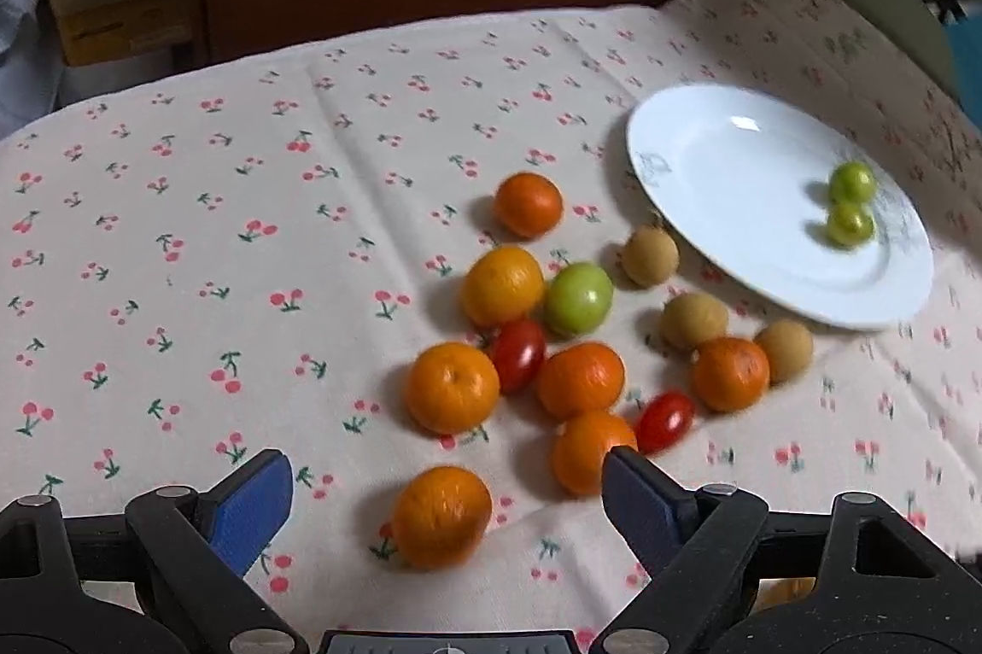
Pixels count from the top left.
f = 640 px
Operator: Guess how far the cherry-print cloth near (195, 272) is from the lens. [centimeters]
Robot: ~26.7 cm
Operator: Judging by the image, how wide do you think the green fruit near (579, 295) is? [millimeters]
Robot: ~27 mm
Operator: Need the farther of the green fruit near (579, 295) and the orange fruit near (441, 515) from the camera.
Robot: the green fruit
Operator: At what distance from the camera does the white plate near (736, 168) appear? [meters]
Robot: ~0.351 m
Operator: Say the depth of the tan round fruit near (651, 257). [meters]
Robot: ~0.275 m
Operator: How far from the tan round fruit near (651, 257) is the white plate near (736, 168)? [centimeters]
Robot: ~12.8 cm
